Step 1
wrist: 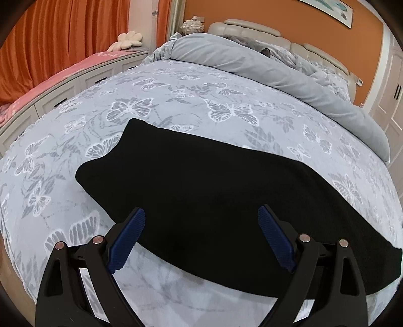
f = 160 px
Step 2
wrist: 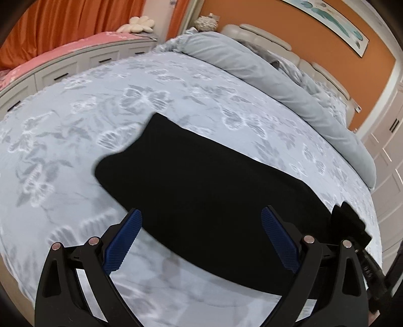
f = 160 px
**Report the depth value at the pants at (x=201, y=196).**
~20.6 cm

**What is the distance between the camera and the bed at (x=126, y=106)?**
~30.4 cm

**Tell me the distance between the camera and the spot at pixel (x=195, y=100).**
~40.8 cm

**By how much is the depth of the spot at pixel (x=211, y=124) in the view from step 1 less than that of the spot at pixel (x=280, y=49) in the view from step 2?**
81.9 cm

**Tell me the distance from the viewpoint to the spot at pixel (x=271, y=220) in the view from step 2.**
~9.5 cm

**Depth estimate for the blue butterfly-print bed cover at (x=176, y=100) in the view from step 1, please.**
~40.6 cm

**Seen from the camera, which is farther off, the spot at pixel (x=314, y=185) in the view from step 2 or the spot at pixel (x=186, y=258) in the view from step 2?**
the spot at pixel (x=314, y=185) in the view from step 2

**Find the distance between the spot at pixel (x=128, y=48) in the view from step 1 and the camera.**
~139.0 cm

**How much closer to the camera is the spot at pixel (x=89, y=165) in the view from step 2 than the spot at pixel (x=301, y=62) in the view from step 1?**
63.2 cm

